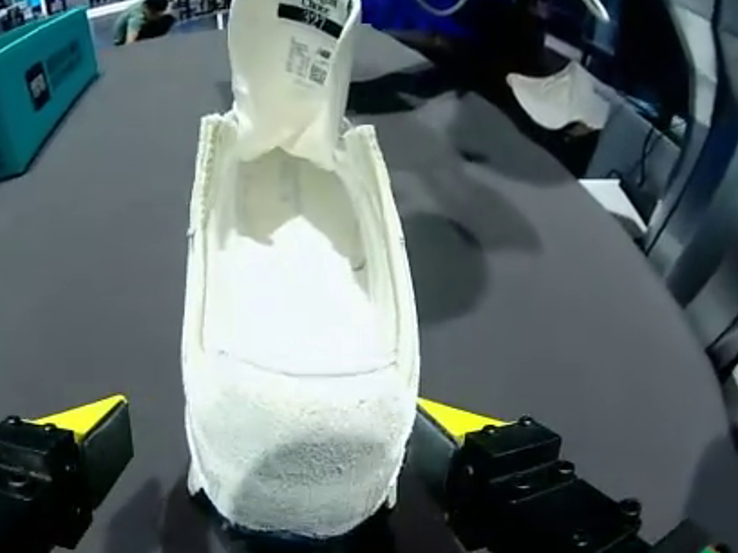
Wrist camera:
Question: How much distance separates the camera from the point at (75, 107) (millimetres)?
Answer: 389 millimetres

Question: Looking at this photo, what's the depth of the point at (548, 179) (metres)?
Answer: 0.377 metres

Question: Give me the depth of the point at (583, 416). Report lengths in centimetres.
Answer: 19.6 centimetres

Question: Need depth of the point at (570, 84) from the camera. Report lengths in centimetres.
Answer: 170.0 centimetres

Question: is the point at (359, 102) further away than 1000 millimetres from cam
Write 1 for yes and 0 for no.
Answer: 0

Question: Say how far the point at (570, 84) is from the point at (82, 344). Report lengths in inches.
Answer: 89.8 inches

